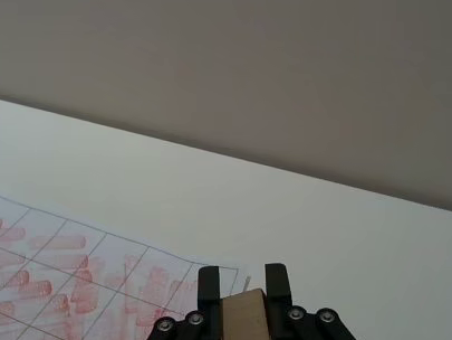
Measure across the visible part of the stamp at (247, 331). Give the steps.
True span ≈ 1.6 cm
Endpoints: (222, 336), (268, 327)
Apparent span = √((268 - 222)² + (336 - 327)²) = 47 px
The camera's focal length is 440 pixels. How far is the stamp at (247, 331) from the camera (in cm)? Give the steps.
Depth = focal length · true span / apparent span = 440 · 1.6 / 47 = 15.0 cm
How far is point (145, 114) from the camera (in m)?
0.412
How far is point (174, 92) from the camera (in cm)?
38.7
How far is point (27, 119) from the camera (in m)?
0.422
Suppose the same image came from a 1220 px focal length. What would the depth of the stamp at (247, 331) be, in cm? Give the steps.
Depth = focal length · true span / apparent span = 1220 · 1.6 / 47 = 41.5 cm
